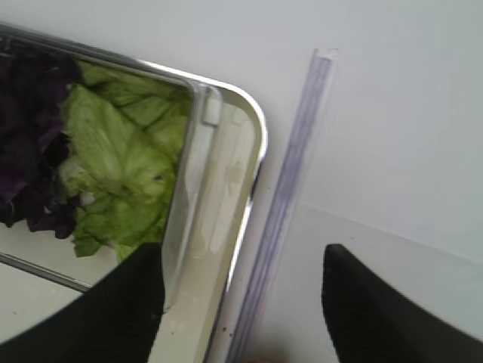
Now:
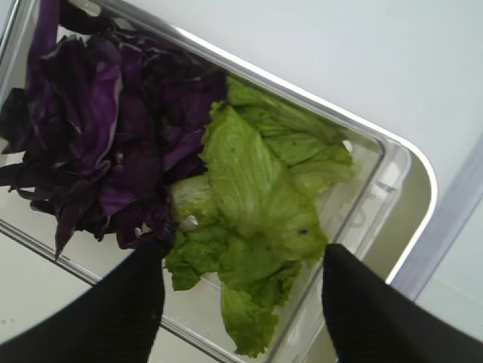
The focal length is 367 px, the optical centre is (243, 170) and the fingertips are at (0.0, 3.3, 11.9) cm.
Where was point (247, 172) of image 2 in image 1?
[104, 137]
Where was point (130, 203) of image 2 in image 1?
[24, 187]
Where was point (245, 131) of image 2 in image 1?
[94, 102]
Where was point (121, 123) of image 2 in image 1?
[1, 119]
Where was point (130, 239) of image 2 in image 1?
[37, 221]
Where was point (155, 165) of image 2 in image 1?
[30, 149]
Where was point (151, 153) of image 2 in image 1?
[25, 140]
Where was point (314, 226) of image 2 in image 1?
[166, 171]
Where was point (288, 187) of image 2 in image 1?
[141, 143]
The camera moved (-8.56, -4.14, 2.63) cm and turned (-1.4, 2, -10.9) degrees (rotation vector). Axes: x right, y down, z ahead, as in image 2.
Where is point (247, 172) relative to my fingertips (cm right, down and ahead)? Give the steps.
In image 1: (104, 137)
Lens distortion: small
Corrected for the turn = (104, 137) rotated by (1.4, -2, 10.9) degrees = (99, 100)
Parallax in x = 99 - 247 = -148 px
Pixels from centre = 99 - 243 = -144 px
Depth = (focal length * move right - pixels from centre * move ahead) / parallax = (367 * (-8.56) - (-144) * 2.63) / (-148) = (-3141.52 - (-378.72)) / (-148) = -2762.8 / (-148) = 18.7 cm
Right of the camera = (x - centre x) * depth / focal length = (247 - 243) * 18.7 / 367 = 0.2 cm
Down from the camera = (y - centre y) * depth / focal length = (172 - 170) * 18.7 / 367 = 0.1 cm
From the fingertips = (right, down, depth) - fingertips = (0.2, 0.1, 18.7) - (0.0, 3.3, 11.9) = (0.2, -3.2, 6.8) cm
Between the fingers? no
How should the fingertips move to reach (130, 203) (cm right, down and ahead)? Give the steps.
In image 1: (24, 187)
Lens distortion: small
Corrected for the turn = (24, 187) rotated by (1.4, -2, 10.9) degrees = (8, 134)
Parallax in x = 8 - 130 = -122 px
Pixels from centre = 8 - 243 = -235 px
Depth = (focal length * move right - pixels from centre * move ahead) / parallax = (367 * (-8.56) - (-235) * 2.63) / (-122) = (-3141.52 - (-618.05)) / (-122) = -2523.47 / (-122) = 20.7 cm
Right of the camera = (x - centre x) * depth / focal length = (130 - 243) * 20.7 / 367 = -6.4 cm
Down from the camera = (y - centre y) * depth / focal length = (203 - 170) * 20.7 / 367 = 1.9 cm
From the fingertips = (right, down, depth) - fingertips = (-6.4, 1.9, 20.7) - (0.0, 3.3, 11.9) = (-6.4, -1.4, 8.8) cm
Between the fingers? no
